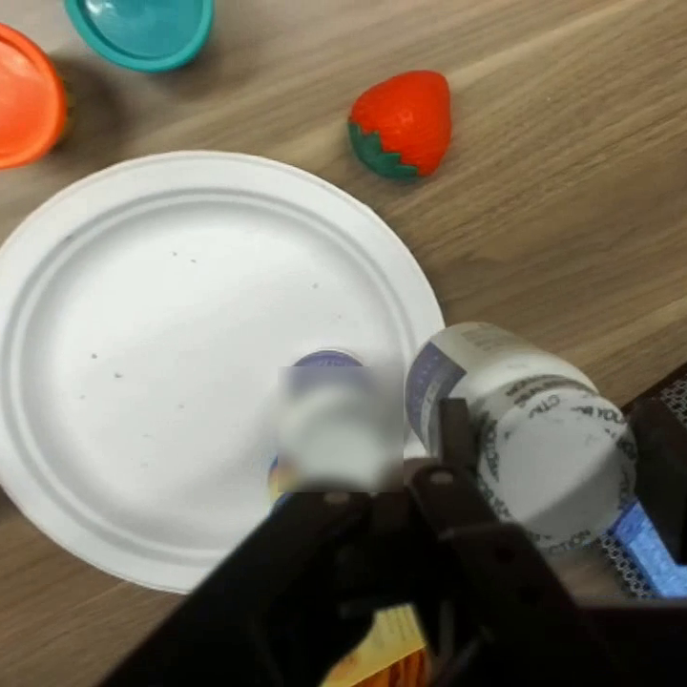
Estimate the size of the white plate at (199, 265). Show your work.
True size ≈ 20.7 cm
Edge pixels: (15, 501), (326, 182)
Apparent size = √((326 - 15)² + (501 - 182)²) = 446 px
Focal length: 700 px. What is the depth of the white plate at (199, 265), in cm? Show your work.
Depth = focal length × true size / apparent size = 700 × 20.7 / 446 = 32.5 cm
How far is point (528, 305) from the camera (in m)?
0.373
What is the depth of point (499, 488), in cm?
15.9
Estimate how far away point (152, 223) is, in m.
0.313
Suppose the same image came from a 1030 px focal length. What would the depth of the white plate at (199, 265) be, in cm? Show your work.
Depth = focal length × true size / apparent size = 1030 × 20.7 / 446 = 47.8 cm
